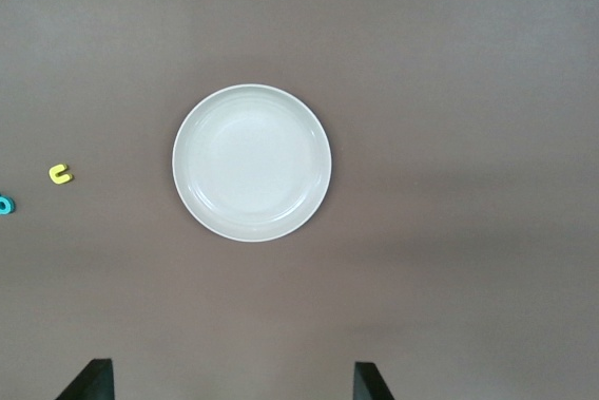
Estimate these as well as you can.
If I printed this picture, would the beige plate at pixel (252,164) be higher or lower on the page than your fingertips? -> higher
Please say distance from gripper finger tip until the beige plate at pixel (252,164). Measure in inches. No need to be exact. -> 15 inches
